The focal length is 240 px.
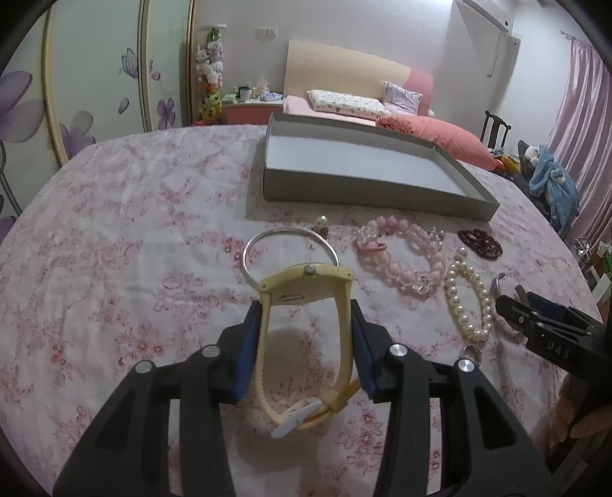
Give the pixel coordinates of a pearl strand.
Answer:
(459, 298)

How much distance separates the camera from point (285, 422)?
7.9 cm

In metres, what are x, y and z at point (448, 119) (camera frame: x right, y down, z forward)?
(1.649, -1.502, 2.026)

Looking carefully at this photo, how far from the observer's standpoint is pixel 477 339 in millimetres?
140

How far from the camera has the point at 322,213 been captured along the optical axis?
0.723ft

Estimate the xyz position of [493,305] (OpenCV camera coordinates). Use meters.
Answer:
(0.180, 0.054, 0.168)

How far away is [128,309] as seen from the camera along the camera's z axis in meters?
0.124

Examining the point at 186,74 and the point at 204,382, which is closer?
the point at 204,382

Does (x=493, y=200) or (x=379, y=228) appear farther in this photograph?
(x=493, y=200)

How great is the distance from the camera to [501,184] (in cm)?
44.0

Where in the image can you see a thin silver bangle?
[251, 243]

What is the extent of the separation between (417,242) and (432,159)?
0.283 metres

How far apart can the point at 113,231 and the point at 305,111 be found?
5.427 ft

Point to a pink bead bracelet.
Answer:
(402, 275)

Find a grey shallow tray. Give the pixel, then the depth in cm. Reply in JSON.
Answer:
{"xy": [363, 191], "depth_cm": 22.3}

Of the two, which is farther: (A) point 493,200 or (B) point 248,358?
(A) point 493,200

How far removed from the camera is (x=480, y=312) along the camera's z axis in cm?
16.2

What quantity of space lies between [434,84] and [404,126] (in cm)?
147.4

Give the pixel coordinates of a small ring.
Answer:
[472, 350]

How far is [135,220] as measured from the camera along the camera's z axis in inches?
7.13

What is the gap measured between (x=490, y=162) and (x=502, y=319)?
4.786 feet

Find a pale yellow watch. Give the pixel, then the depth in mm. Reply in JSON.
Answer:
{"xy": [306, 285], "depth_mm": 111}

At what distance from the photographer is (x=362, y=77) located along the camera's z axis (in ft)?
5.484
